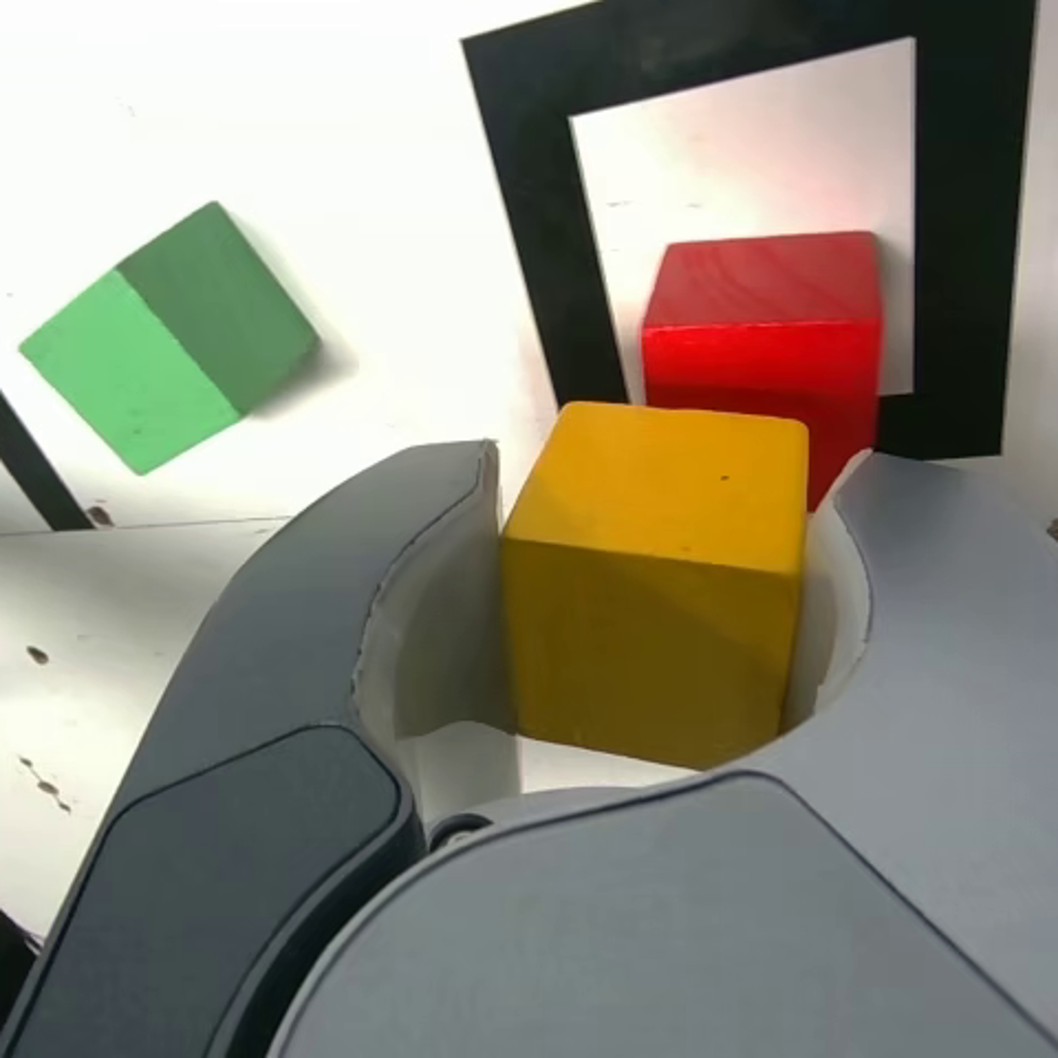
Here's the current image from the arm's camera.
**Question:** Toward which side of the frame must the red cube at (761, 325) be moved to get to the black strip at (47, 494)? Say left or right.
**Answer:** left

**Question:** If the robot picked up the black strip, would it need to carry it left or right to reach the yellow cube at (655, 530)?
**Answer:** right

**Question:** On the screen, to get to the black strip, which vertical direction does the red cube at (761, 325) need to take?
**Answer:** down

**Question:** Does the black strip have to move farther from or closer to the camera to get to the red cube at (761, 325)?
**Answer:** closer

